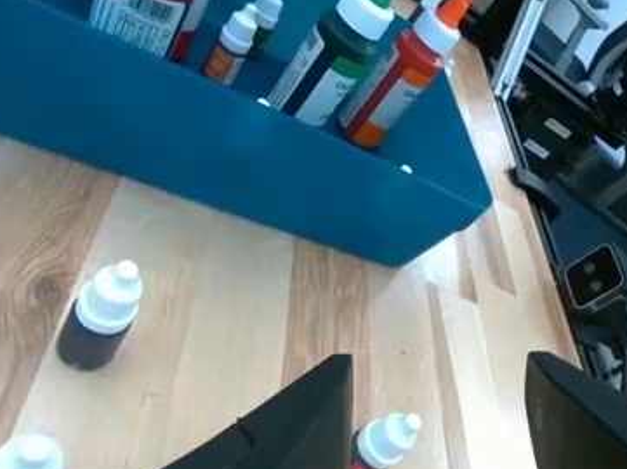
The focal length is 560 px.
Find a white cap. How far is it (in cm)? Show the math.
Pixel: (108, 297)
Endpoints: (93, 278), (133, 318)
Size in pixels = sqrt((133 - 93)**2 + (318 - 278)**2) = 57 px
Real size ~ 1.7 cm
Distance from the camera = focal length * real size / size in pixels = 560 * 1.7 / 57 = 16.7 cm
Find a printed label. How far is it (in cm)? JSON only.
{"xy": [136, 16], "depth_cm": 23.3}
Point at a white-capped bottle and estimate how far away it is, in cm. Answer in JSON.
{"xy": [28, 461], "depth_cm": 13.0}
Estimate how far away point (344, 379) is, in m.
0.094
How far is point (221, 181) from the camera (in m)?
0.265
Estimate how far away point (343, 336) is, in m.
0.286
